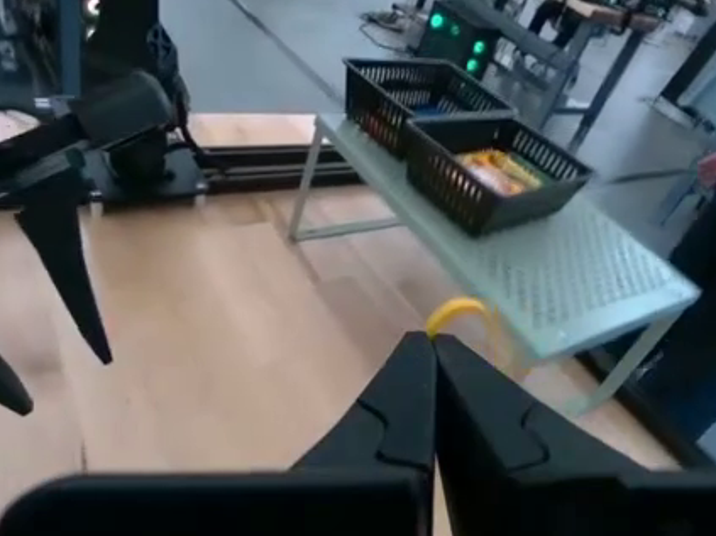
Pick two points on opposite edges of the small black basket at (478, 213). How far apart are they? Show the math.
Real size ≈ 16.7 cm
Opposite edges: (408, 176), (589, 176)
Apparent size = 589 - 408 = 181 px
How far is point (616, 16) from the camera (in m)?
3.089
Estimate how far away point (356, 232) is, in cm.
67.0
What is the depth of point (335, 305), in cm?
56.2
